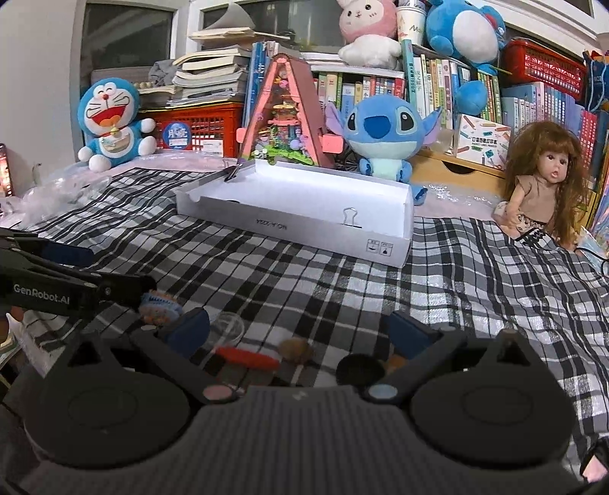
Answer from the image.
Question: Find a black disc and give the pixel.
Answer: 360,369

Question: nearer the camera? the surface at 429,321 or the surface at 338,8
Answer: surface at 429,321

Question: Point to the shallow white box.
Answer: 305,232

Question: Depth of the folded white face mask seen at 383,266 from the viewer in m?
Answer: Not visible

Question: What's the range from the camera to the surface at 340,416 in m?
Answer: 0.048

